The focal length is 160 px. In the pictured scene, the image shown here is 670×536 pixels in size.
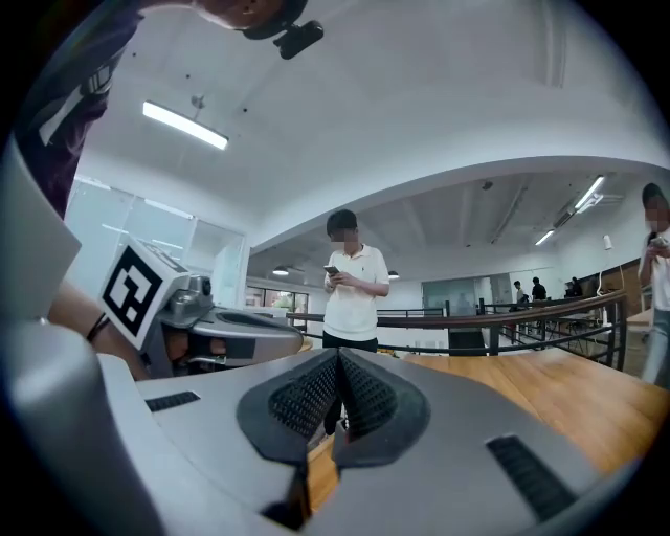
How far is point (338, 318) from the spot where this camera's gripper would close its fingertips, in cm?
94.4

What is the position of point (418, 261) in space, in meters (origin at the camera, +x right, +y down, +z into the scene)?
(3.174, -0.257, 5.855)

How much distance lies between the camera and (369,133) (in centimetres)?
181.4

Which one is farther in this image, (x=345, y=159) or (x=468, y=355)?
(x=345, y=159)

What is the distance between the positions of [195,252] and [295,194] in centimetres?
208.3

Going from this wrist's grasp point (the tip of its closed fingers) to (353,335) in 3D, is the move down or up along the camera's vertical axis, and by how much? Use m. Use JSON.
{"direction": "down", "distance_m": 0.372}

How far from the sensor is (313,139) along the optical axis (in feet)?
7.665

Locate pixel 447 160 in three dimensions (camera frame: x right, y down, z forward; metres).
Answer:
(1.007, -0.983, 1.116)

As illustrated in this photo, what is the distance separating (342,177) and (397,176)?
2.477 ft

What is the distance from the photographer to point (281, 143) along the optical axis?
2370 millimetres

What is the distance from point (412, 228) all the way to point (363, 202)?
3.645m

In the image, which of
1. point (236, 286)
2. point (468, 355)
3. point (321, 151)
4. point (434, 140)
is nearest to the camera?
point (468, 355)

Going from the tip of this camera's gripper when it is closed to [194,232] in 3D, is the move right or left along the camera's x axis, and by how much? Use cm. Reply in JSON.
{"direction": "left", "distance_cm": 250.5}

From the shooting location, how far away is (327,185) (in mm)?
2025

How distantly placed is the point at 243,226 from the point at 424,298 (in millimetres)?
6495

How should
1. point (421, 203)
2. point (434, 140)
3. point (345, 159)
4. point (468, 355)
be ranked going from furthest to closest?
1. point (421, 203)
2. point (345, 159)
3. point (434, 140)
4. point (468, 355)

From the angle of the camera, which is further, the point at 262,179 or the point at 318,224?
the point at 262,179

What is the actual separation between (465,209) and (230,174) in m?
5.805

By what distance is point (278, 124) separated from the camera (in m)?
2.018

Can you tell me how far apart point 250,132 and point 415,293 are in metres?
6.931

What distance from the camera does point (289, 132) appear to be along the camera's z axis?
2.183 metres

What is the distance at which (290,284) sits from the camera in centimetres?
607.9

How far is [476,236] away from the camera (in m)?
4.305

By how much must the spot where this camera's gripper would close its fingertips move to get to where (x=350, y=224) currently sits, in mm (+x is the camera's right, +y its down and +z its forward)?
(86, -326, 872)

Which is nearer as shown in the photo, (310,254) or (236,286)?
(236,286)

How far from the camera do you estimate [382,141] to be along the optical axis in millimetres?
1643

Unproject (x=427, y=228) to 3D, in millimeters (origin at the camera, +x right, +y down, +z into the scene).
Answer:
(2834, -1230, 4536)
